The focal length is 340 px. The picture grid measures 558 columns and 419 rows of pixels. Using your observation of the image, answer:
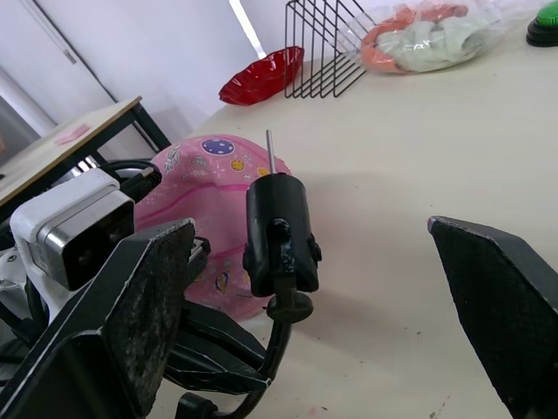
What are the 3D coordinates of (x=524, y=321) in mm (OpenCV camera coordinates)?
(47, 22, 64)

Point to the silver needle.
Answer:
[270, 149]

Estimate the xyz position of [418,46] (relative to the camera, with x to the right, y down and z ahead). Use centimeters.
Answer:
(21.0, -24.0, 50.9)

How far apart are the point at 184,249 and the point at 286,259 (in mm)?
40

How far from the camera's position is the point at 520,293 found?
6.5 cm

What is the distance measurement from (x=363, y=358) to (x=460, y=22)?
0.508 metres

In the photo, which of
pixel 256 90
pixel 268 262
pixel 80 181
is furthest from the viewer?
pixel 256 90

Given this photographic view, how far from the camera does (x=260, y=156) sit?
29.1 centimetres

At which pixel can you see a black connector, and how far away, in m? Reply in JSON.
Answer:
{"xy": [277, 232], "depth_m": 0.130}

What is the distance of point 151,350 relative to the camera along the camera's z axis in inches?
2.74

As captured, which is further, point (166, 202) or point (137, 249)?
point (166, 202)

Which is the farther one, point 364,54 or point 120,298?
point 364,54

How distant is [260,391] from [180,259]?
0.313 feet

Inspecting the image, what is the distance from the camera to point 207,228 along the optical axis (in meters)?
0.265

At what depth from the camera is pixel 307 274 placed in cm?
12.2

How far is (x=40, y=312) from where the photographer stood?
190mm

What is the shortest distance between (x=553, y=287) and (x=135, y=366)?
0.079 meters

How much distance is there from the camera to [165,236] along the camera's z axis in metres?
0.081

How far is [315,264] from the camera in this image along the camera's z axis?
0.422 ft
